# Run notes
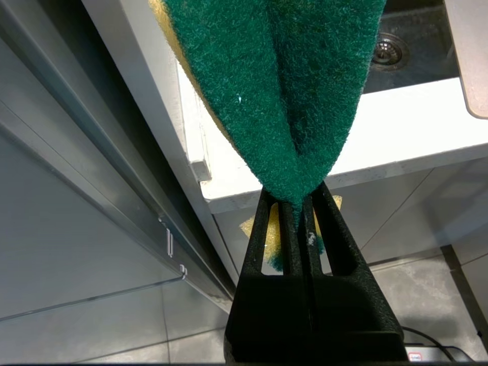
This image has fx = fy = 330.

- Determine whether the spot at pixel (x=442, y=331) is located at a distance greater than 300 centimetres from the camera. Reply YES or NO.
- NO
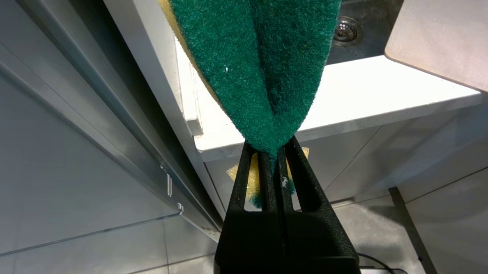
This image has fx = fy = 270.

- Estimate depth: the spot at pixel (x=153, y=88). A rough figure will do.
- Roughly 25 centimetres from the viewpoint.
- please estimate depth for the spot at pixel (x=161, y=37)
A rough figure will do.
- 24 centimetres.
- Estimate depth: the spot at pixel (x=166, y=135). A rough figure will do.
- Close to 34 centimetres.
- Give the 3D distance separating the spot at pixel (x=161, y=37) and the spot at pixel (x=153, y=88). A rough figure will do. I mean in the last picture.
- Roughly 5 centimetres.
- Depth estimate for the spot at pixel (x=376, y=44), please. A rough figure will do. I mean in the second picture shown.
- 73 centimetres.
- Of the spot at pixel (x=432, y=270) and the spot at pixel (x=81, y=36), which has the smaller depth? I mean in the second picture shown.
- Pretty sure it's the spot at pixel (x=81, y=36).
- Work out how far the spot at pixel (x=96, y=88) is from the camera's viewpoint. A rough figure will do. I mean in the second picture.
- Depth: 21 centimetres.
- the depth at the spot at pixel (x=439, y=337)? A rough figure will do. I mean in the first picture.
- 101 centimetres.
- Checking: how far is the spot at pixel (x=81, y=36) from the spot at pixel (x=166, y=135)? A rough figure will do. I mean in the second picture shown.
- Somewhere around 18 centimetres.
